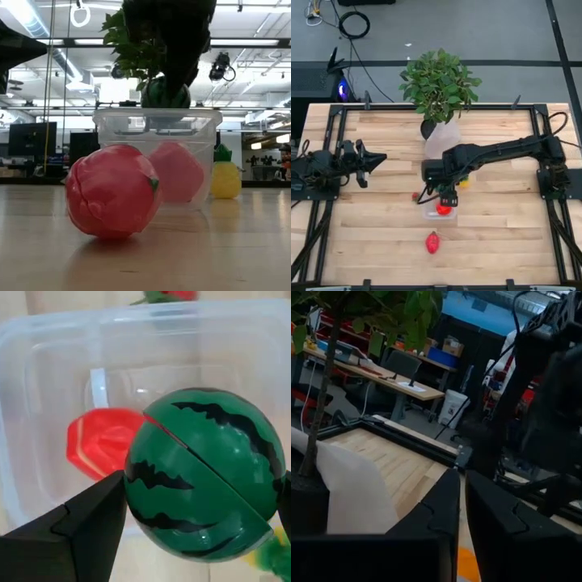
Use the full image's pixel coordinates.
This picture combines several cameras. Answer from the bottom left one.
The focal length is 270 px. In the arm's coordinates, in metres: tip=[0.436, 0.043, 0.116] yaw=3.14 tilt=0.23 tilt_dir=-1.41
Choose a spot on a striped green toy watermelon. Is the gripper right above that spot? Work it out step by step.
Striped green toy watermelon: at (203, 483)
Going straight down, the gripper lands at: (206, 481)
Error right in the image ≈ -0.003 m
Error up in the image ≈ 0.009 m
Image right, in the arm's axes = (cos(yaw), sin(yaw)) = (cos(3.14), sin(3.14)) = (-1.000, 0.002)
Image up, in the arm's axes = (-sin(yaw), cos(yaw)) = (-0.002, -1.000)
Move = error right × image right + error up × image up = -0.003 × (-1.000, 0.002) + 0.009 × (-0.002, -1.000) = (0.003, -0.009) m
Target = tip + move = (0.436, 0.043) + (0.003, -0.009) = (0.439, 0.034) m
Length of the move = √(0.003² + (-0.009)²) = 0.009 m
Lined up (within 0.02 m)? 0.009 < 0.02, so yes
